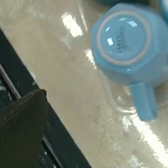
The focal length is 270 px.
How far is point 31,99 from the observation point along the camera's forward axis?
0.130 meters

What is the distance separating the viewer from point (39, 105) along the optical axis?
0.459 feet

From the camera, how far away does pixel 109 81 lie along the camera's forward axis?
13.51 inches

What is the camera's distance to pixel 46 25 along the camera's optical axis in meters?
0.372

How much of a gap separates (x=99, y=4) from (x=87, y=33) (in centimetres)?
9.1

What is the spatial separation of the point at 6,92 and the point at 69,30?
4.98 inches

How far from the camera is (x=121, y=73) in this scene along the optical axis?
0.223 meters

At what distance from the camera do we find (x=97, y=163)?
14.08 inches

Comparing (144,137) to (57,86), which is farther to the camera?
(57,86)

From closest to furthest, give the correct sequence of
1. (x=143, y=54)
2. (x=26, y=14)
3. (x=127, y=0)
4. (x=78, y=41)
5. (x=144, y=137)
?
(x=143, y=54)
(x=127, y=0)
(x=144, y=137)
(x=78, y=41)
(x=26, y=14)

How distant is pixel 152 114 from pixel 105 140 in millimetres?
104

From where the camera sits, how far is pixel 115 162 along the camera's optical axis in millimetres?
348

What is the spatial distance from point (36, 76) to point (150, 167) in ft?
0.629

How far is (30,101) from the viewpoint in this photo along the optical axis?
12.8 cm

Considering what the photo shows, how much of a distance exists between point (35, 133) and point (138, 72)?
11.5 centimetres

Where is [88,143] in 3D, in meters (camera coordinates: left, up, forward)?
(-0.007, -0.077, 0.360)

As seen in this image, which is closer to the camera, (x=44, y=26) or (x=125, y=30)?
(x=125, y=30)

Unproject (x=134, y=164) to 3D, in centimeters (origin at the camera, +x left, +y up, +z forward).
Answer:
(-6.4, -10.1, 34.0)

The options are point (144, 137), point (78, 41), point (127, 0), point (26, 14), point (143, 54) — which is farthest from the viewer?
point (26, 14)

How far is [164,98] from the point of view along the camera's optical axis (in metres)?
0.321

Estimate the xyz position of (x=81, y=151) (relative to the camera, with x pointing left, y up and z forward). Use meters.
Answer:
(0.002, -0.088, 0.364)

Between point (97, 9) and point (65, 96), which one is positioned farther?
point (65, 96)

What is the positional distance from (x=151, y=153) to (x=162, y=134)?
0.028 metres
